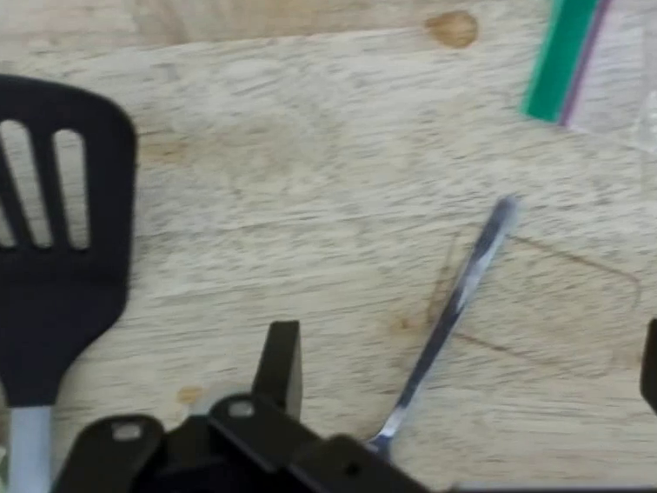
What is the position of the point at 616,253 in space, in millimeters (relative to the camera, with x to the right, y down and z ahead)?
(103, 3, 224)

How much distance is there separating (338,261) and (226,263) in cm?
4.0

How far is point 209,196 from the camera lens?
226 millimetres

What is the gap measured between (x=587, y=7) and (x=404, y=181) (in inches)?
3.31

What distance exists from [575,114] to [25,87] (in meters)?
0.17

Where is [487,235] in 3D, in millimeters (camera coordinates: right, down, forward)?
(57, -4, 224)

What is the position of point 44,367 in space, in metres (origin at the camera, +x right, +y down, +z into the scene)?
(-0.097, 0.042, 0.222)

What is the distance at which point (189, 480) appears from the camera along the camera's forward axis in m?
0.11

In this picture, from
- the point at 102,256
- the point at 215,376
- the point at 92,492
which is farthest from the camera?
the point at 215,376

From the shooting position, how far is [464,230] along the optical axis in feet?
0.74

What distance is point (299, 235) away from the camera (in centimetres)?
22.6

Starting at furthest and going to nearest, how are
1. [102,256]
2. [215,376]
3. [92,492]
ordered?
[215,376] > [102,256] > [92,492]

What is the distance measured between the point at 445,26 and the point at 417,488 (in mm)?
171

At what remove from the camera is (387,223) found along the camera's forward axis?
22.5 centimetres

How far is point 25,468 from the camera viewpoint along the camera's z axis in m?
0.22

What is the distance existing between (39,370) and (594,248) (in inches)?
7.82

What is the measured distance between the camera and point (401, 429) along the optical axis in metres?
0.23

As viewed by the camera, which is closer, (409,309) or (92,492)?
(92,492)

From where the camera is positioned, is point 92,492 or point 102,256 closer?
point 92,492

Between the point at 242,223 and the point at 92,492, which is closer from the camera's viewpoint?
the point at 92,492

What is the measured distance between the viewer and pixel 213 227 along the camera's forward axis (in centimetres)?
22.7

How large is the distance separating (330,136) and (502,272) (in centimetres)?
7.8

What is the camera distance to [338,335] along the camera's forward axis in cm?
23.0
